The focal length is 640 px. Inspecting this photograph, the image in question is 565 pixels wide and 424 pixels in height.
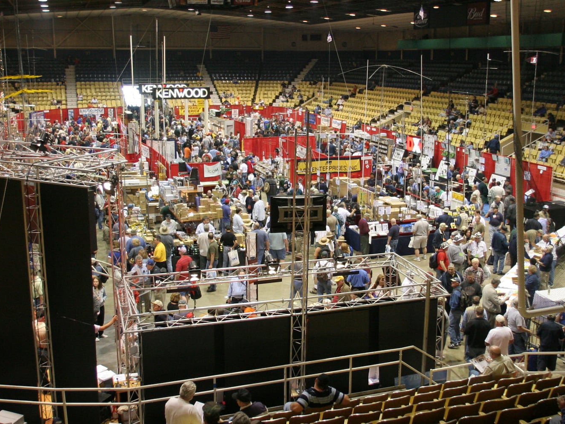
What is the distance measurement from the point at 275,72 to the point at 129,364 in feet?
133

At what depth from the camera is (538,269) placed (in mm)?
12623

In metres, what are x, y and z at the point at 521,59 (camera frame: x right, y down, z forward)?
(11.48, -7.34, 31.30)

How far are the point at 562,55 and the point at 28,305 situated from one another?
1112 inches

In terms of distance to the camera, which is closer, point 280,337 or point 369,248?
point 280,337

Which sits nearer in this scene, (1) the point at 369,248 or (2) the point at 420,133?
(1) the point at 369,248

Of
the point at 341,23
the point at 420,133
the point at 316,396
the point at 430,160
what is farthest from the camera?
the point at 341,23

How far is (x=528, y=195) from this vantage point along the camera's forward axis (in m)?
19.0

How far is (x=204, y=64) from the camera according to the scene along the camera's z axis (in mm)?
46902

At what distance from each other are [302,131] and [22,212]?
16534mm

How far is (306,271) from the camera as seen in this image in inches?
314

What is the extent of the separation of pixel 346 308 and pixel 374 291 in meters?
1.81

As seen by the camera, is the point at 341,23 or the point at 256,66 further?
the point at 256,66

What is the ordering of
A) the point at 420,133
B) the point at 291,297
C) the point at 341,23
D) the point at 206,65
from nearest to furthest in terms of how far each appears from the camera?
the point at 291,297, the point at 420,133, the point at 341,23, the point at 206,65

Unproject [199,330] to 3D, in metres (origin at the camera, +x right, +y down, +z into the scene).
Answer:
(-1.13, 1.62, 8.77)

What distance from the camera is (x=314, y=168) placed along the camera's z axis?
59.4ft

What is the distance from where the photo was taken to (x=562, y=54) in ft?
97.5

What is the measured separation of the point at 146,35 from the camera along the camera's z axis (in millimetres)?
44646

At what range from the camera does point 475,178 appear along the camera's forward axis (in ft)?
69.0

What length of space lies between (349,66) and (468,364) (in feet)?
135

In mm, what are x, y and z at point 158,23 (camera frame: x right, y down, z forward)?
(-8429, -12850, 43611)

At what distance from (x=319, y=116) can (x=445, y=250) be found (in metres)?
21.5

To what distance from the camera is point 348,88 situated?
4272cm
